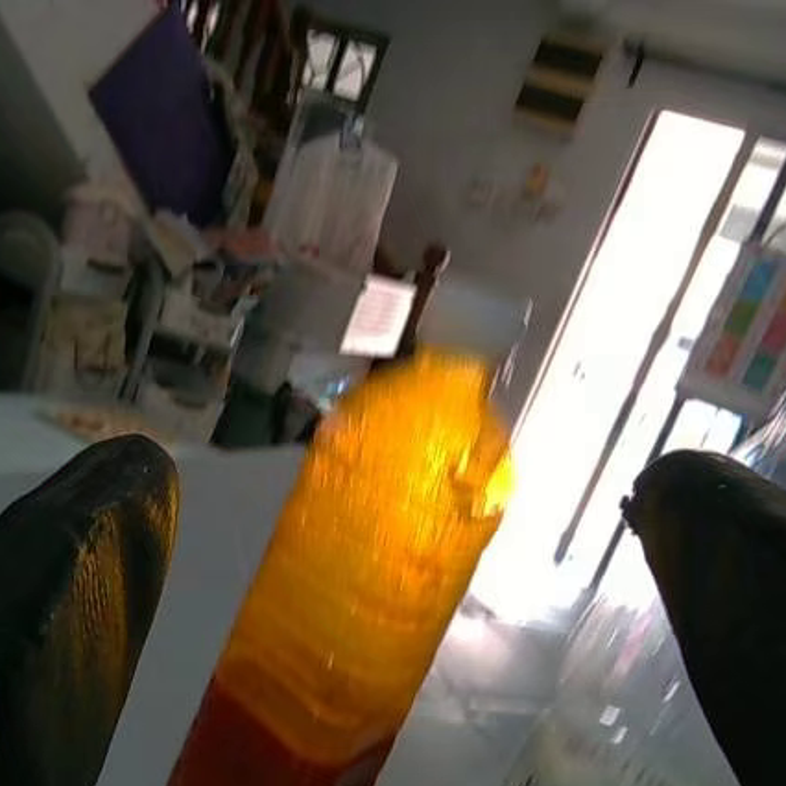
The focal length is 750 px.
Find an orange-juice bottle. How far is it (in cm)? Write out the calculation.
Position in the image: (395, 506)
Endpoints: (254, 581), (431, 662)
Size in pixels = √((431 - 254)² + (662 - 581)²) = 195 px
True size ≈ 5.7 cm
Distance from the camera = focal length × true size / size in pixels = 750 × 5.7 / 195 = 21.9 cm
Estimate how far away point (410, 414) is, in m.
0.204
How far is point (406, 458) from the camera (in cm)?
20.1
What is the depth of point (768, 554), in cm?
7.4
